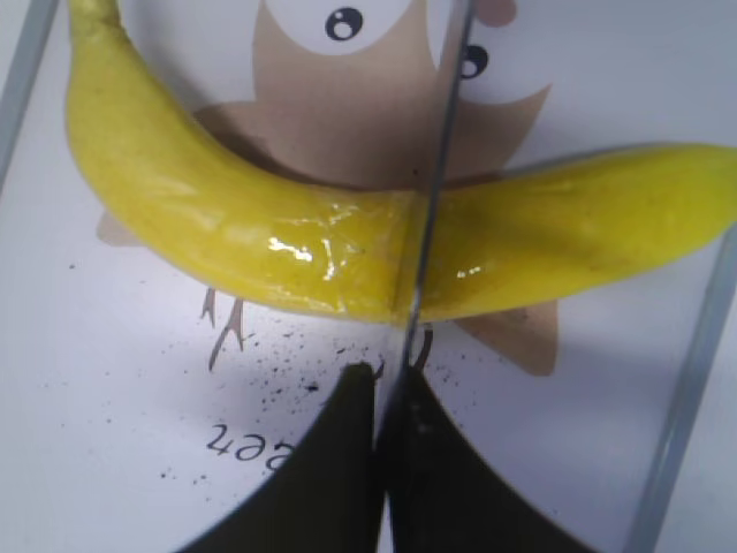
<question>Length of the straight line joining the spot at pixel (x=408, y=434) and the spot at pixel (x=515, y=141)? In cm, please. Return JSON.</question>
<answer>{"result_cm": 9.7}</answer>
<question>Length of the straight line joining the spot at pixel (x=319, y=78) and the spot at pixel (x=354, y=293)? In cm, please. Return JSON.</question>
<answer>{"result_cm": 6.3}</answer>
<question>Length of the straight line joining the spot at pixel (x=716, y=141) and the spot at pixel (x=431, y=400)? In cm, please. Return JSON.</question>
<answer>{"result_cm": 11.9}</answer>
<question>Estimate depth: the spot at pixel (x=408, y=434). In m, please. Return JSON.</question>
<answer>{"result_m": 0.089}</answer>
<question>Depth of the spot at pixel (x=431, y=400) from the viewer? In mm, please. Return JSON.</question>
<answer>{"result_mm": 101}</answer>
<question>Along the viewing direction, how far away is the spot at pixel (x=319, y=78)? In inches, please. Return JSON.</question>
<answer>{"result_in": 6.0}</answer>
